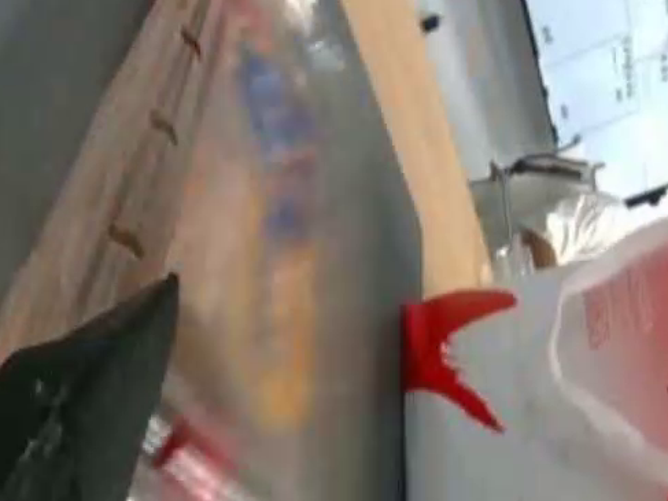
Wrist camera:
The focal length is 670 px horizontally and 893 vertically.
- the point at (377, 45) z distance from camera: 0.55 m
- distance camera to the point at (440, 258): 0.62 m
- depth of the point at (480, 78): 3.28 m
- range to the point at (611, 114): 3.15 m
- Euclidean distance the point at (480, 78) to the point at (377, 45): 2.86 m
